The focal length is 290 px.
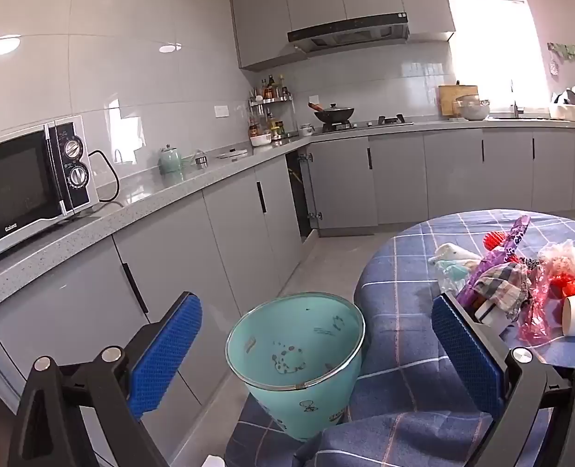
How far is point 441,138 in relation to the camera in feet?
5.39

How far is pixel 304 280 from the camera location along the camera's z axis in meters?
1.71

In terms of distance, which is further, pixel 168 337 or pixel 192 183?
pixel 192 183

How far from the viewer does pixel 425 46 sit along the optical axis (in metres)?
1.83

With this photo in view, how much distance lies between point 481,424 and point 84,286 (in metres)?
0.73

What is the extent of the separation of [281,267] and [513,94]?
2393 mm

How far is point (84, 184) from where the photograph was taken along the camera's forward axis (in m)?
0.63

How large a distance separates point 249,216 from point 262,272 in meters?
0.28

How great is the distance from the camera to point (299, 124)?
248.1cm

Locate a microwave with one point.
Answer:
(13, 189)

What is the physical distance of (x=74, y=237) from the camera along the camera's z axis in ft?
1.60

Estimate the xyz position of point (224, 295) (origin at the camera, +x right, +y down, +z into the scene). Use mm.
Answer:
(-239, 231, 1045)

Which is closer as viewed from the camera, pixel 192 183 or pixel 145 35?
pixel 192 183

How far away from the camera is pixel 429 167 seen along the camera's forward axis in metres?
1.75

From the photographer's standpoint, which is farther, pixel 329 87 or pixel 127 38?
pixel 329 87

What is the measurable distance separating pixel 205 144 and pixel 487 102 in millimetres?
2008

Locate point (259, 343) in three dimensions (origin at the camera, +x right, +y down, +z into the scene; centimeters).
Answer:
(-5.5, 20.5, 50.6)

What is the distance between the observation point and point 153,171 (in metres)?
1.40

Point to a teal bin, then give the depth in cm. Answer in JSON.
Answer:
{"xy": [296, 351], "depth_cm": 55.3}
